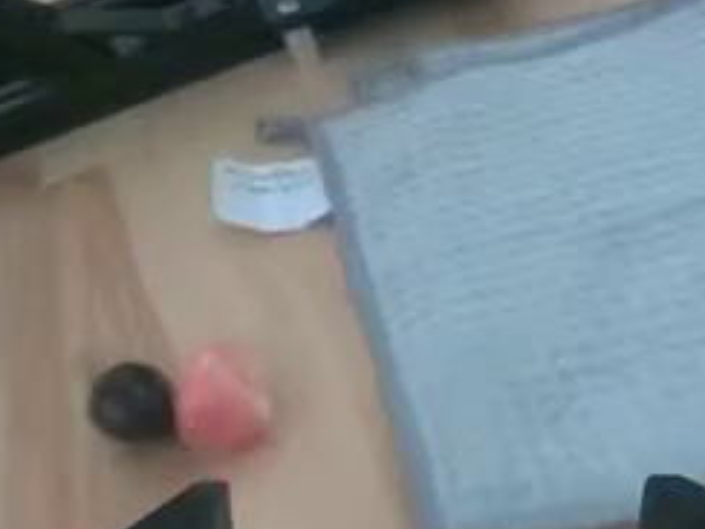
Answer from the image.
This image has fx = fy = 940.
In this image, the depth of pixel 671,357 is roughly 24.1 centimeters.
Taking depth into account, pixel 671,357 and pixel 327,247 are 12.0 centimeters apart.
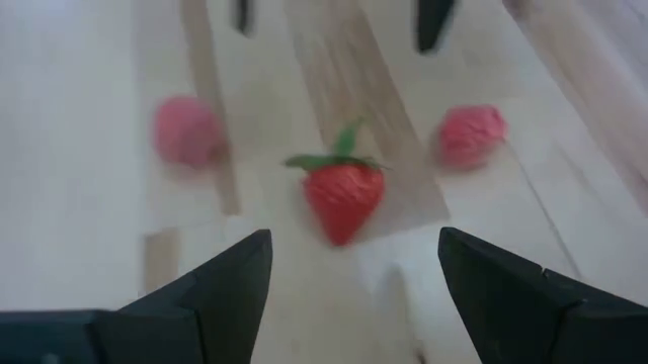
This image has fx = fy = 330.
In this image, the depth of pixel 595,273 is roughly 13.9 centimeters.
Taking depth into account, pixel 145,252 and pixel 325,134 are 9.6 centimeters apart.
